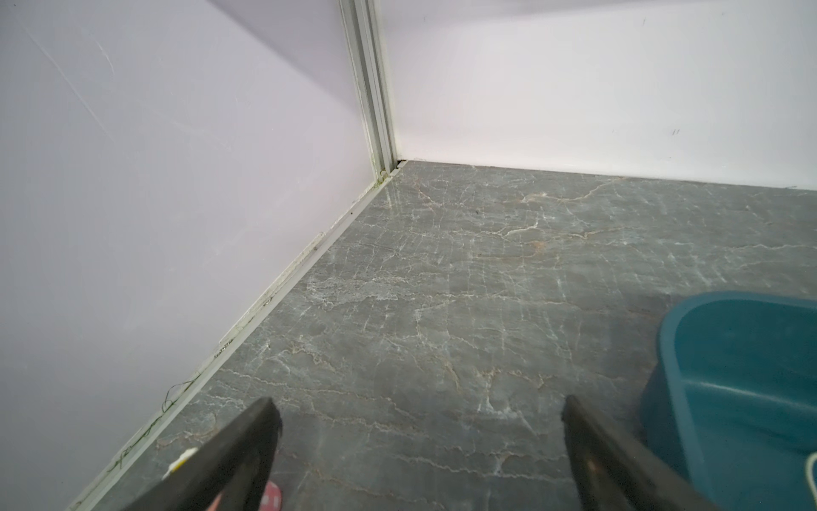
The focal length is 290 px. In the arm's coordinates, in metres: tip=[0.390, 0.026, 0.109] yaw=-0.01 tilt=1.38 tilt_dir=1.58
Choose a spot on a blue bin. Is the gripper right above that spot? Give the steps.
Blue bin: at (730, 392)
Spot straight below the gripper: (431, 508)
Offset right in the image ≈ 0.178 m
Offset up in the image ≈ 0.041 m
Image right, in the arm's axes = (cos(yaw), sin(yaw)) = (cos(-0.01), sin(-0.01)) = (1.000, -0.010)
Image up, in the arm's axes = (-sin(yaw), cos(yaw)) = (0.010, 1.000)
Move = offset right * image right + offset up * image up = 0.178 * (1.000, -0.010) + 0.041 * (0.010, 1.000) = (0.178, 0.039) m
Target = tip + move = (0.390, 0.026) + (0.178, 0.039) = (0.568, 0.065) m
Distance to move = sqrt(0.178^2 + 0.039^2) = 0.182 m
Lined up (within 0.02 m)? 0.182 >= 0.02, so no
